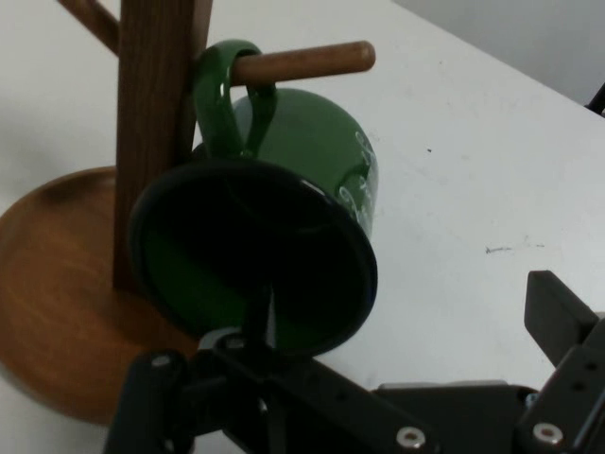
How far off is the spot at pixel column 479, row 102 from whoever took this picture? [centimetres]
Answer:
51 cm
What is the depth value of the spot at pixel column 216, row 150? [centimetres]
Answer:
18 cm
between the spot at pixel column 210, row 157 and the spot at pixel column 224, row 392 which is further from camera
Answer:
The spot at pixel column 210, row 157
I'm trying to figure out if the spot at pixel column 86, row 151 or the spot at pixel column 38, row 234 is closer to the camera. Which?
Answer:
The spot at pixel column 38, row 234
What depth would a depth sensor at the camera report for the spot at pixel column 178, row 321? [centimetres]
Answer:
22 cm
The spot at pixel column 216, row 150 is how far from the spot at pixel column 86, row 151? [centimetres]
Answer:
19 cm
